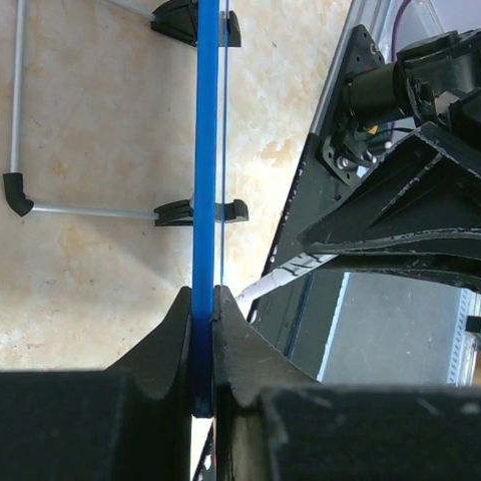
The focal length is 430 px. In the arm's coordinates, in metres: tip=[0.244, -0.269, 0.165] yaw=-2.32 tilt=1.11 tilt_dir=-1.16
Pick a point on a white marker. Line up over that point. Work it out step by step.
White marker: at (305, 263)
Going straight down, the gripper lands at: (47, 288)
Offset right in the image ≈ 0.093 m
Offset up in the image ≈ 0.014 m
Image right, in the arm's axes = (cos(yaw), sin(yaw)) = (cos(-2.32), sin(-2.32)) = (-0.681, -0.732)
Image up, in the arm's axes = (-sin(yaw), cos(yaw)) = (0.732, -0.681)
Move = offset right × image right + offset up × image up = 0.093 × (-0.681, -0.732) + 0.014 × (0.732, -0.681) = (-0.053, -0.078) m
Target = tip + move = (0.244, -0.269) + (-0.053, -0.078) = (0.191, -0.347) m
Distance to move = √((-0.053)² + (-0.078)²) = 0.094 m
Lined up already (within 0.02 m)? 0.094 ≥ 0.02, so no
